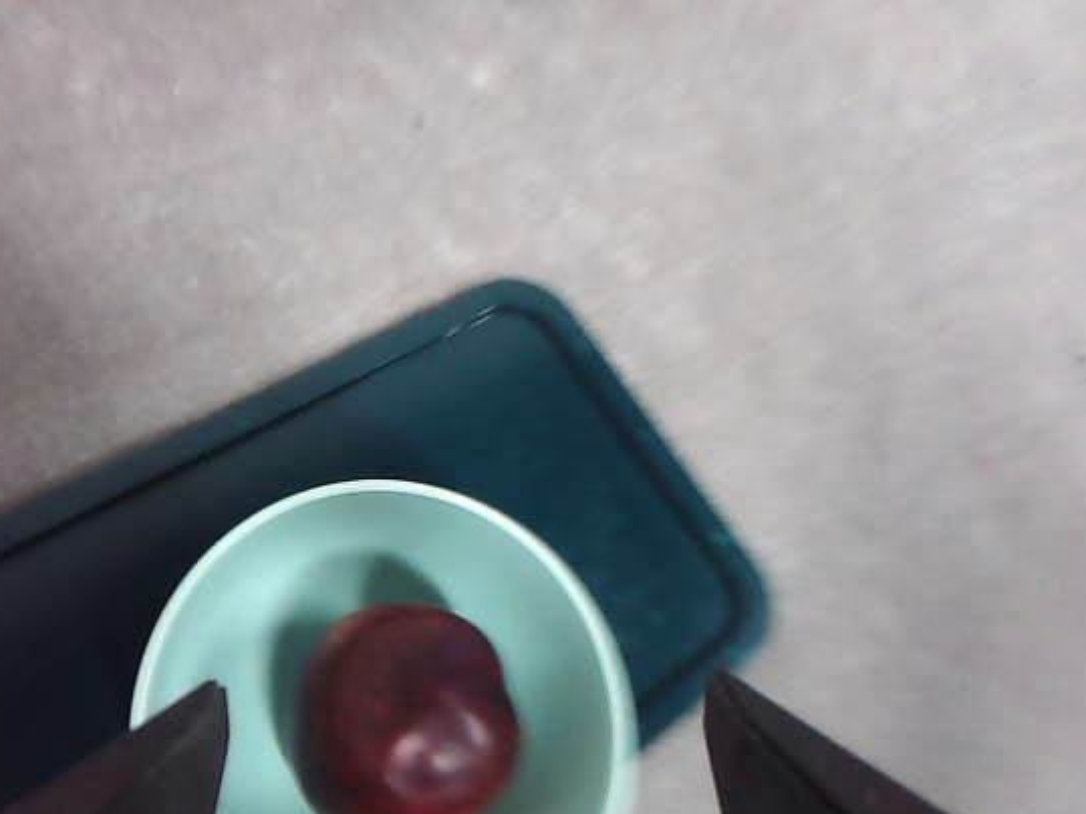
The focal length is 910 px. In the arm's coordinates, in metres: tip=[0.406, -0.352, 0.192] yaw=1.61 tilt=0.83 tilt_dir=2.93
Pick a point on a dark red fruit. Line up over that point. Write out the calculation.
Dark red fruit: at (408, 722)
Where the gripper would land: (361, 794)
Offset right in the picture ≈ 0.010 m
Offset up in the picture ≈ 0.016 m
Picture right, in the arm's axes = (cos(yaw), sin(yaw)) = (cos(1.61), sin(1.61)) = (-0.039, 0.999)
Picture up, in the arm's axes = (-sin(yaw), cos(yaw)) = (-0.999, -0.039)
Move = offset right × picture right + offset up × picture up = 0.010 × (-0.039, 0.999) + 0.016 × (-0.999, -0.039) = (-0.016, 0.009) m
Target = tip + move = (0.406, -0.352) + (-0.016, 0.009) = (0.390, -0.343) m
Length of the move = √((-0.016)² + 0.009²) = 0.018 m
Lined up before the move (within 0.02 m)? 0.018 < 0.02, so yes
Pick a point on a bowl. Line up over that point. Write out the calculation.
Bowl: at (444, 551)
Where the gripper would land: (361, 794)
Offset right in the picture ≈ 0.025 m
Offset up in the picture ≈ 0.072 m
Picture right, in the arm's axes = (cos(yaw), sin(yaw)) = (cos(1.61), sin(1.61)) = (-0.039, 0.999)
Picture up, in the arm's axes = (-sin(yaw), cos(yaw)) = (-0.999, -0.039)
Move = offset right × picture right + offset up × picture up = 0.025 × (-0.039, 0.999) + 0.072 × (-0.999, -0.039) = (-0.073, 0.022) m
Target = tip + move = (0.406, -0.352) + (-0.073, 0.022) = (0.333, -0.330) m
Length of the move = √((-0.073)² + 0.022²) = 0.076 m
Lined up before the move (within 0.02 m)? 0.076 ≥ 0.02, so no
